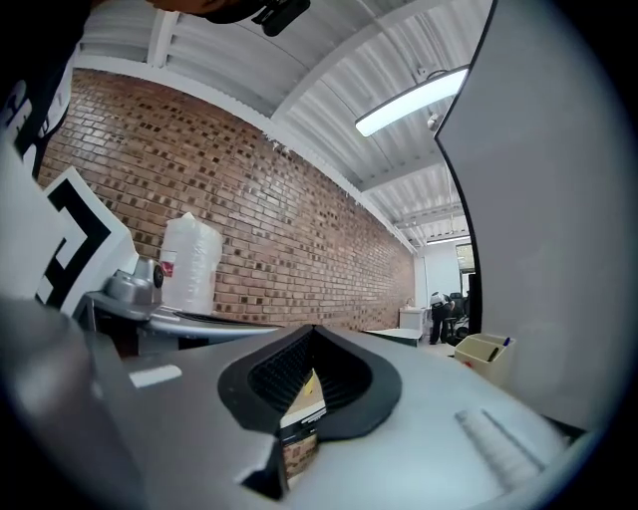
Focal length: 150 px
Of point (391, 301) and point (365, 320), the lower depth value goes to point (365, 320).
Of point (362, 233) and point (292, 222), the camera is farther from point (362, 233).
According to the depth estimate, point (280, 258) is 3.8 feet from the camera.
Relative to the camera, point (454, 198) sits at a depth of 7.6 feet.
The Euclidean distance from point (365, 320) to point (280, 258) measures 4.7 feet.
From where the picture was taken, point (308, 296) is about 4.2 feet away.
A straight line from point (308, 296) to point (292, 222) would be 2.2 feet long.
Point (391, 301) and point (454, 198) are 7.9 feet apart.
